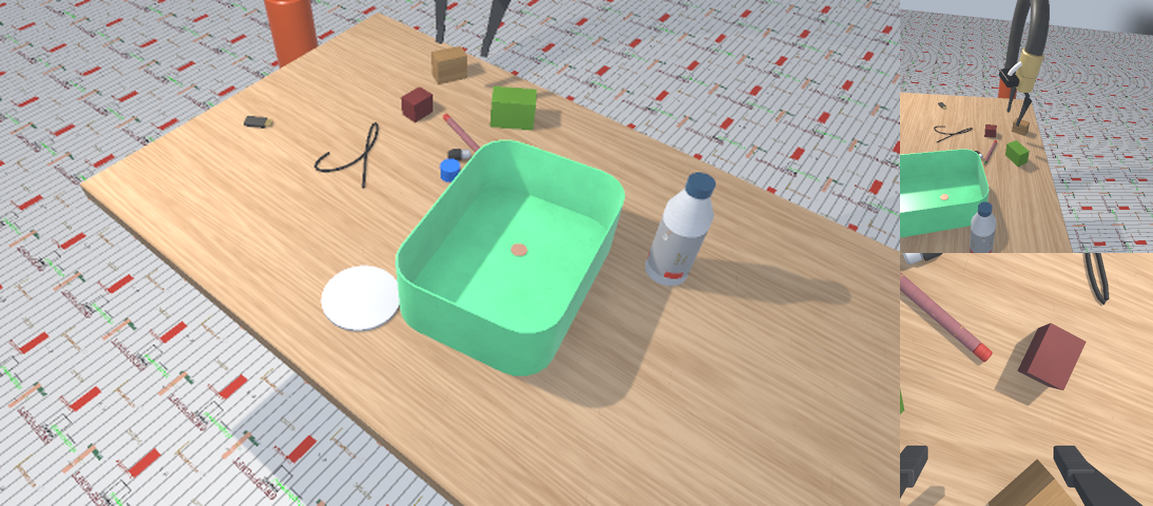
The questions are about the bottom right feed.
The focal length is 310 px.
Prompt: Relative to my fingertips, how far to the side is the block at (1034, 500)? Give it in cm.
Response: right 2.9 centimetres

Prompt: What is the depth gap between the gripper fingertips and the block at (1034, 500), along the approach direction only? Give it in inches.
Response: 2.2 inches

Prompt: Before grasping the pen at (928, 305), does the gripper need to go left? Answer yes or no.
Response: yes

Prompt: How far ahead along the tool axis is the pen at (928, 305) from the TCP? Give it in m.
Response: 0.090 metres

